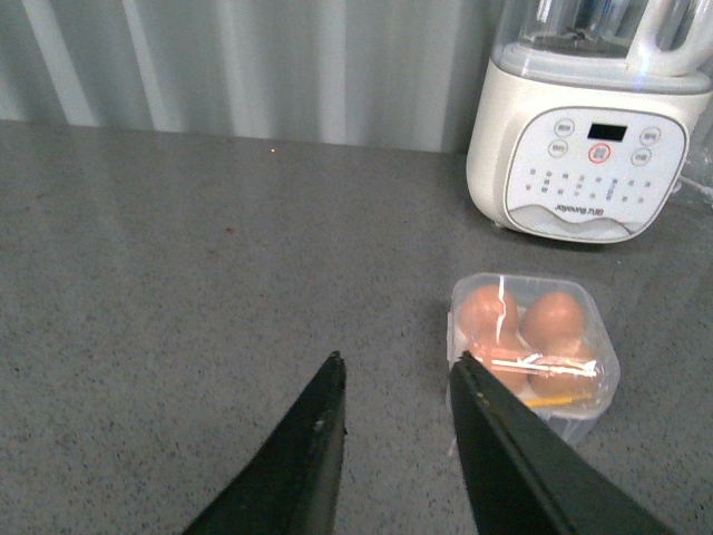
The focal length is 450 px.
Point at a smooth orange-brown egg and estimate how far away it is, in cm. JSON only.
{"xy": [555, 317], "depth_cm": 30.1}
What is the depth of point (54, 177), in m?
0.58
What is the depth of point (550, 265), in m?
0.46
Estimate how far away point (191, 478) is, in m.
0.26
